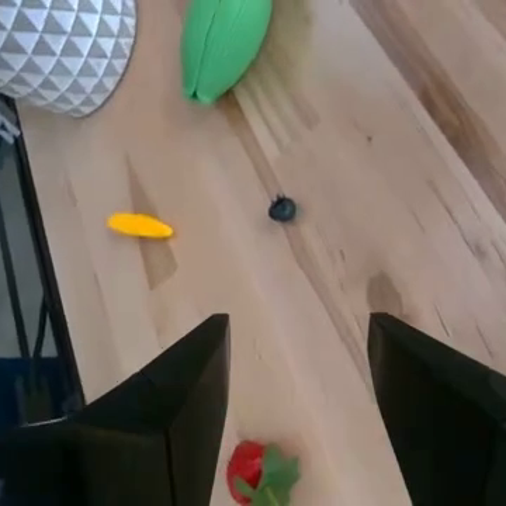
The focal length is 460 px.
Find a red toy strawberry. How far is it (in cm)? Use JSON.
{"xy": [263, 472], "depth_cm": 22.7}
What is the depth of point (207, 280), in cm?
29.3
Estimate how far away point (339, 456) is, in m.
0.23
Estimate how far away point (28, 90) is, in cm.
34.4
